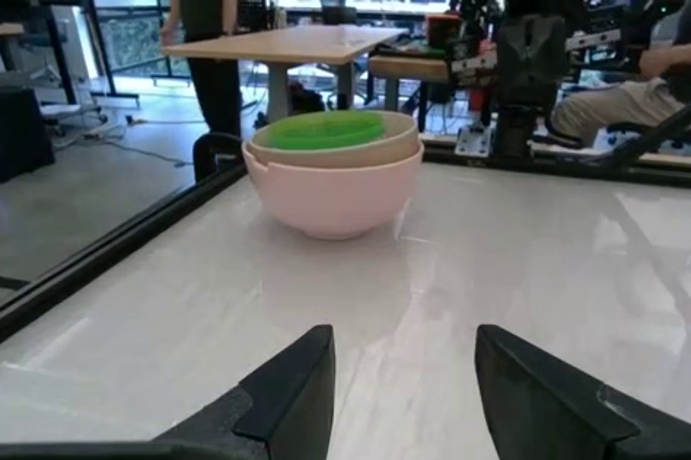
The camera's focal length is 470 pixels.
What direction, left or right, puts the gripper in line with the bright green bowl at (318, 131)?
[A] left
[B] right
A

Tell me how much farther the gripper must advance to line up with the bright green bowl at (318, 131).
[A] 78.3 centimeters
[B] 44.4 centimeters
B

